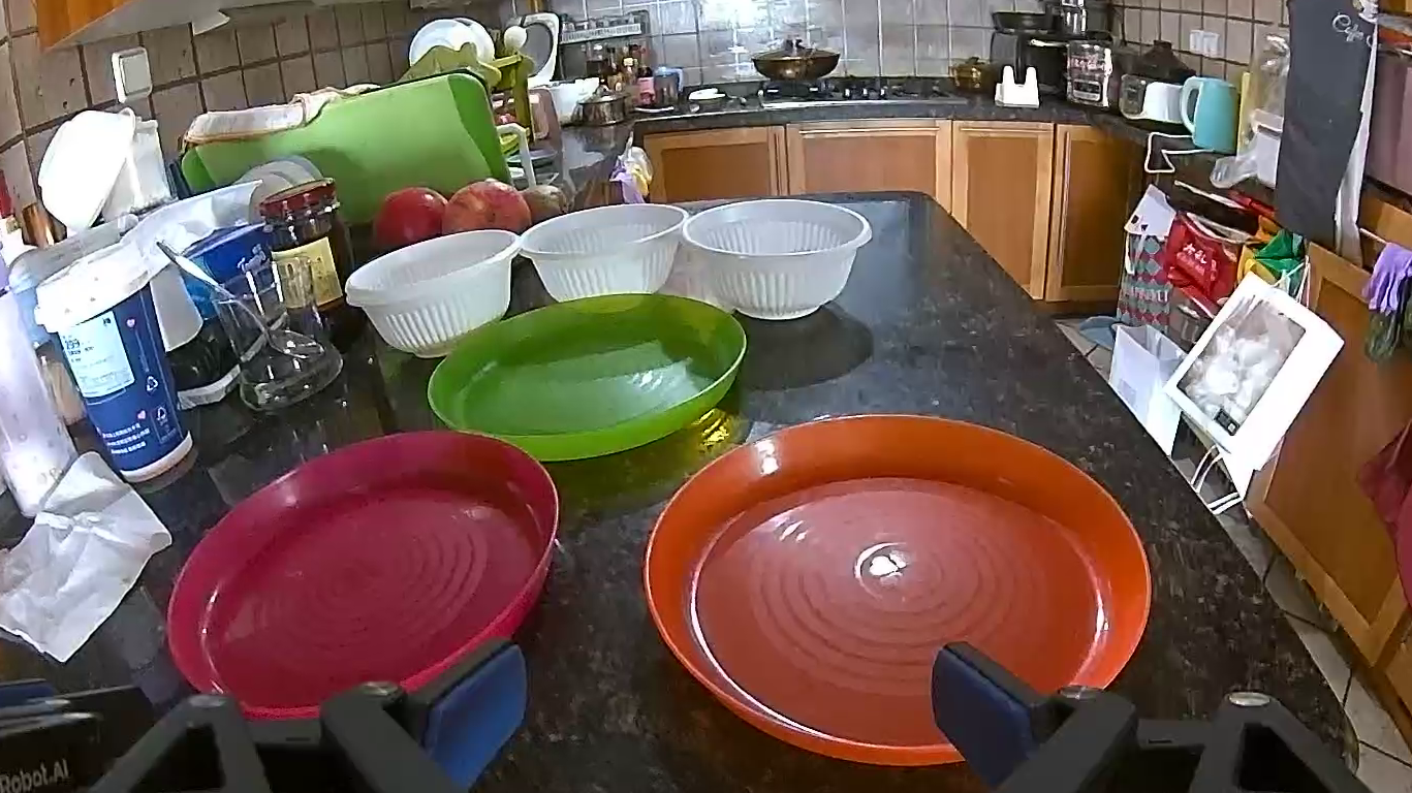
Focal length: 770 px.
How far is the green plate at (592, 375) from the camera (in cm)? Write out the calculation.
Real span ≈ 19.4 cm
Edge pixels: (430, 405), (744, 350)
Span in pixels = √((744 − 430)² + (405 − 350)²) = 319 px
Distance from the camera = focal length × real span / span in pixels = 770 × 19.4 / 319 = 46.8 cm
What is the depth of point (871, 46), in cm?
305.3
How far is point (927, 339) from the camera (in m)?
0.503
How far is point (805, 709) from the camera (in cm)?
26.2
